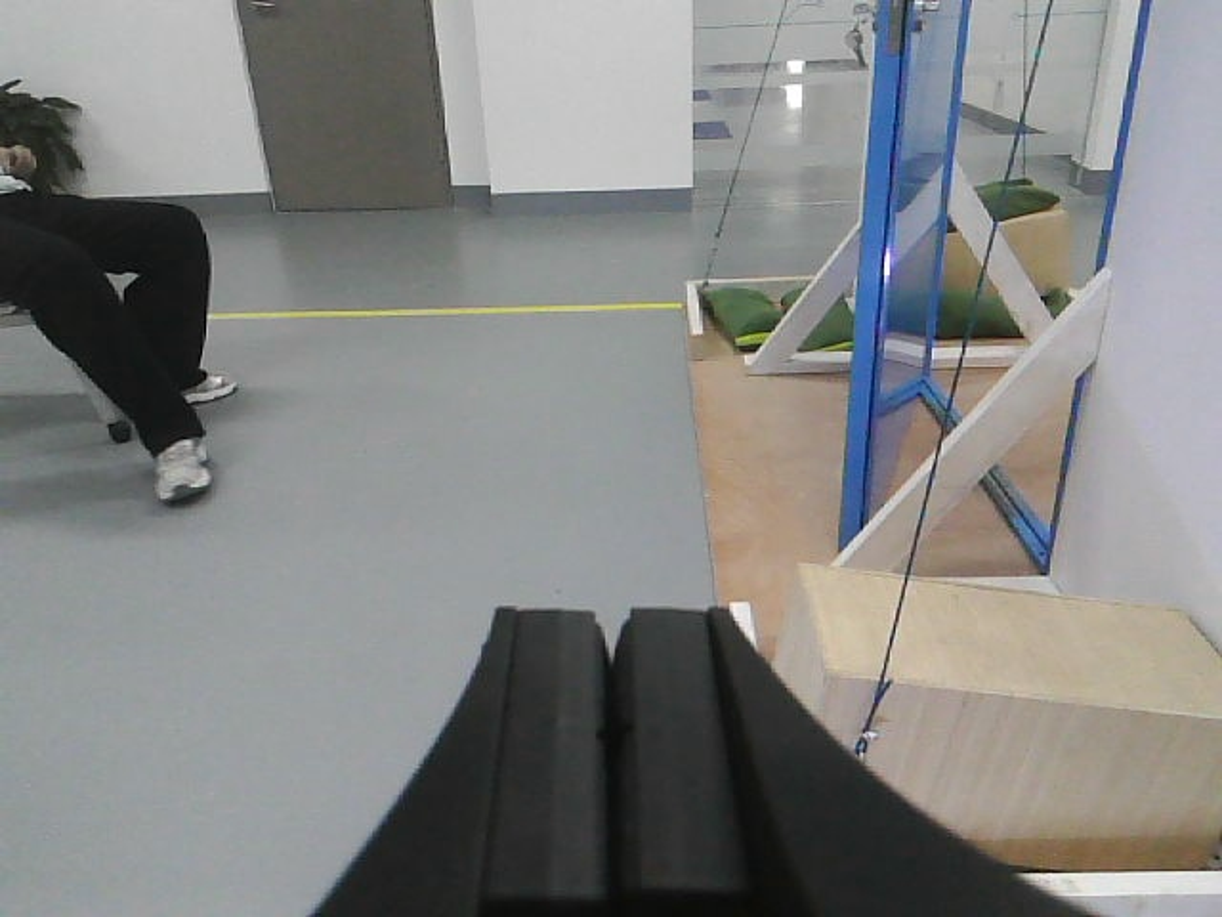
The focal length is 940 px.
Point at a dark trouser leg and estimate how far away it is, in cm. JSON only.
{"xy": [48, 276], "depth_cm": 202.3}
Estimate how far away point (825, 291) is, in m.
2.516
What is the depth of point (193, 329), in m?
2.594
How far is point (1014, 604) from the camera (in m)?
1.145
